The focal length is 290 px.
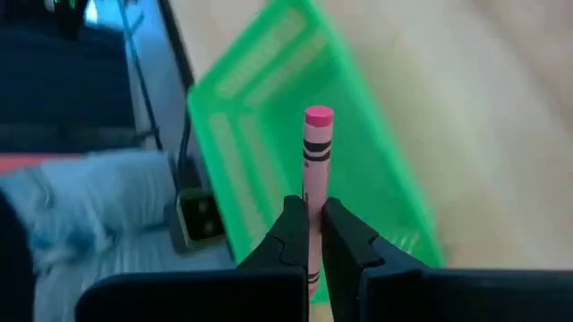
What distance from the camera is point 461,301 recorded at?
35mm

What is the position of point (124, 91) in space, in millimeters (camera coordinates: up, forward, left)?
(517, 2140, 1241)

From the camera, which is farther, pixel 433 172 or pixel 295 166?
pixel 295 166

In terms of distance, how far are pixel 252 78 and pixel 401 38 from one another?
9.7 centimetres

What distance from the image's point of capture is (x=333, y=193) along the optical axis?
196 mm

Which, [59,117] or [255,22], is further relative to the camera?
[59,117]

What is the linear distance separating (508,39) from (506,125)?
0.041 meters

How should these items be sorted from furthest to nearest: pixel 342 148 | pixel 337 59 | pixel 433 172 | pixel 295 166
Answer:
pixel 295 166 → pixel 342 148 → pixel 433 172 → pixel 337 59

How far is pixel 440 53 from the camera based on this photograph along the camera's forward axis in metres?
0.154

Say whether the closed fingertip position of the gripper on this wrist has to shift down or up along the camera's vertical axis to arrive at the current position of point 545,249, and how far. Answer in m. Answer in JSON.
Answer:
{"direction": "down", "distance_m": 0.021}

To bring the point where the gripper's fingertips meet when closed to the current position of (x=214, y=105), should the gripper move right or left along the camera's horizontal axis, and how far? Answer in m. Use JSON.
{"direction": "left", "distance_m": 0.065}

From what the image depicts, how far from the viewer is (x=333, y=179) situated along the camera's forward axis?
19.5 cm

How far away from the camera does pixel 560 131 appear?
0.126 m

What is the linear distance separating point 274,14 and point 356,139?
0.088 meters

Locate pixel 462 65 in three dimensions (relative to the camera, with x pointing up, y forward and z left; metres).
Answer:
(0.049, 0.148, -0.088)

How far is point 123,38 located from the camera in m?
2.263

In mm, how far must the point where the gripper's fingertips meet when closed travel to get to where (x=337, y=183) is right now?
87

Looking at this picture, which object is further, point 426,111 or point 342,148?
point 342,148

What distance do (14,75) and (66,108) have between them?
1.047 feet

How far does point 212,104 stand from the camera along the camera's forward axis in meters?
0.203

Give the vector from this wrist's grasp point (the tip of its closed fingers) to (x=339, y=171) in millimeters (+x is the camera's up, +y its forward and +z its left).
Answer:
(12, 83, -21)

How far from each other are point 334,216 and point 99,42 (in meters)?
2.663

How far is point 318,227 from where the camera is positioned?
0.083 m

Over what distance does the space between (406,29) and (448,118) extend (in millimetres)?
57

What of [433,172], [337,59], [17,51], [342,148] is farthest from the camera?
[17,51]

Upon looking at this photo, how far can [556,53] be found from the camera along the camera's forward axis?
0.126 metres

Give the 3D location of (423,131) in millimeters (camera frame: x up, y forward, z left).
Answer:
(17, 160, -73)
